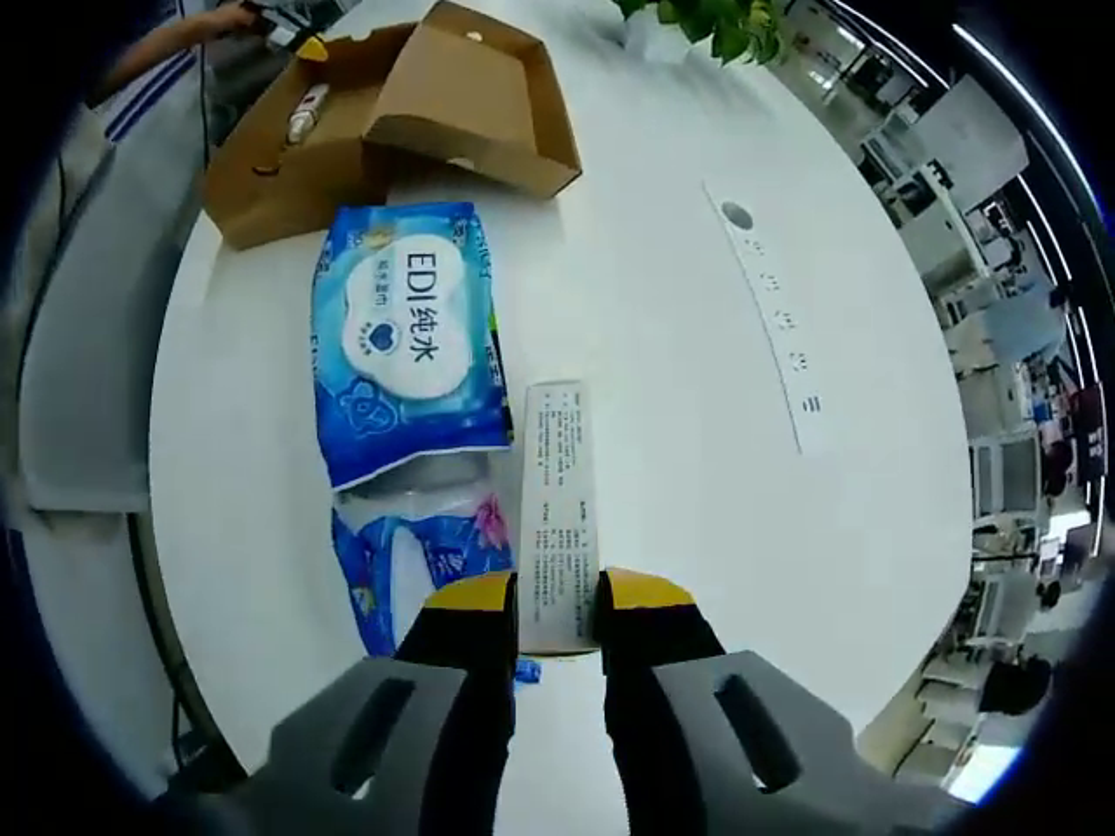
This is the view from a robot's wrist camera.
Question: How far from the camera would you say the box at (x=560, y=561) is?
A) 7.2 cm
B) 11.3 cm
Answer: B)

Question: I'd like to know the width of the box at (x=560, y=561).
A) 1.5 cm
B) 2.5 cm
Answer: B)

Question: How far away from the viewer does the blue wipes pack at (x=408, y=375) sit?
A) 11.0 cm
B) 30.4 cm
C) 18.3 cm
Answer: C)

